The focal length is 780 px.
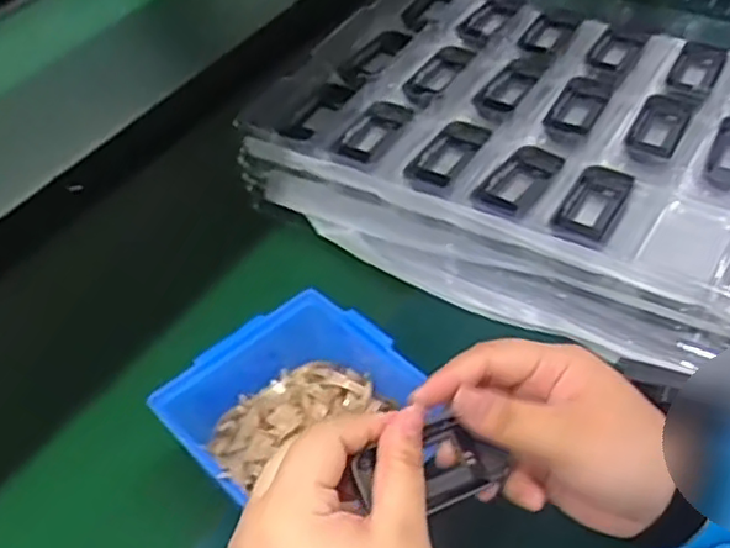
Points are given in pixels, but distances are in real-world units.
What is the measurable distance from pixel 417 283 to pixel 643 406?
0.244 m

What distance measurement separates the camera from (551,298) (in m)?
0.522

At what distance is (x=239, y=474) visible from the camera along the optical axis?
44.7 cm

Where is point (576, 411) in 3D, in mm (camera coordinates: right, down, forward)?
(97, 63, 350)

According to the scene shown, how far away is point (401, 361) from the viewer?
0.450 m

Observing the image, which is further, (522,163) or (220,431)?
(522,163)

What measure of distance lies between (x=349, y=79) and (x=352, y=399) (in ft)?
0.947

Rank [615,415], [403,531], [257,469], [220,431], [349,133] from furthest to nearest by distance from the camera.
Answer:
[349,133] → [220,431] → [257,469] → [615,415] → [403,531]

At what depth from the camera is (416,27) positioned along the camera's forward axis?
697 millimetres

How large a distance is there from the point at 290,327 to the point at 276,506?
216 millimetres

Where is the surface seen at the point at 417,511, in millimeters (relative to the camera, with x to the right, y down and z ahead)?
(21, 96, 310)

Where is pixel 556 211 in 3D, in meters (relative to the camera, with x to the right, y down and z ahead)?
(0.128, -0.041, 0.516)

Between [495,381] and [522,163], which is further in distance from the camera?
[522,163]

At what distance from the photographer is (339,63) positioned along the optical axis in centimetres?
66.2

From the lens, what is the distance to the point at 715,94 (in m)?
0.579

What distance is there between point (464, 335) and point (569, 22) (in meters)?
0.303

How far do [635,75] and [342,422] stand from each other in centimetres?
41.8

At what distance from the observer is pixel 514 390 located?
1.239 ft

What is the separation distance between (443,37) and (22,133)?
2.103 feet

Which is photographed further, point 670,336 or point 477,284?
point 477,284

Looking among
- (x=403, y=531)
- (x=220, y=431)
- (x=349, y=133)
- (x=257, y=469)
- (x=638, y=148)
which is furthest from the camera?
(x=349, y=133)

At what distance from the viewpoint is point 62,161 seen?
1173 millimetres

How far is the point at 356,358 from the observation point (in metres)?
0.504
